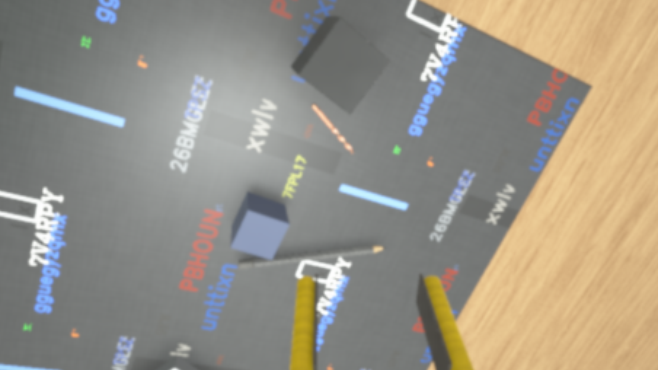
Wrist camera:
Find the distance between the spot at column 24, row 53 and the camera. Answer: 24.9 centimeters.
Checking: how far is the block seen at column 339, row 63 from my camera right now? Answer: 24.8 centimeters.
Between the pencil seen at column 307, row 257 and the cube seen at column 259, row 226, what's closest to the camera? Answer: The cube.
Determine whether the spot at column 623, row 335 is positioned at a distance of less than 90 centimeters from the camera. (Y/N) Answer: N.
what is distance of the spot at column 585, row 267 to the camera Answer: 147.5 centimeters.
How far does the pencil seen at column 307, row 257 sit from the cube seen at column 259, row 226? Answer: 6.7 centimeters.
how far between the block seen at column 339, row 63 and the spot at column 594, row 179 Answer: 138.5 centimeters.
